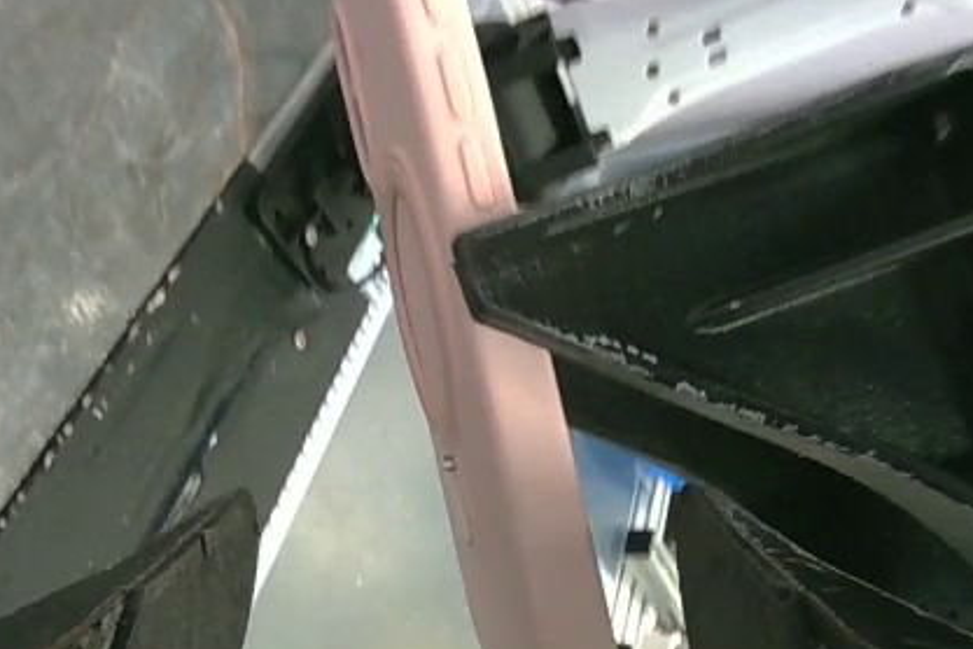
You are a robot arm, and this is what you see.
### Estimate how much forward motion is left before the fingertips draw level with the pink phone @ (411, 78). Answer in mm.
43 millimeters

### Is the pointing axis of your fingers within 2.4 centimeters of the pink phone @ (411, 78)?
no

